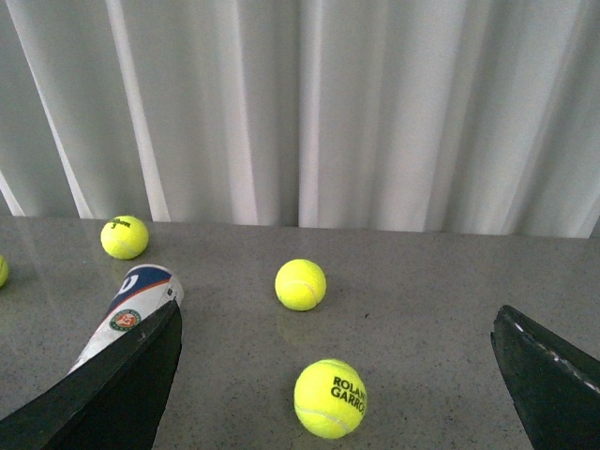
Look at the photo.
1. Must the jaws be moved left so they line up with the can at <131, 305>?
Yes.
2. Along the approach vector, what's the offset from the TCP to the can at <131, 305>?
Measured along the approach axis, the fingertips are short of the can at <131, 305> by 23.4 cm.
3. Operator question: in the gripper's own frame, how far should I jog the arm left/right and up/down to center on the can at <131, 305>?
The in-plane displacement from the gripper axis to the can at <131, 305> amounts to 19.3 cm left and 20.5 cm down.
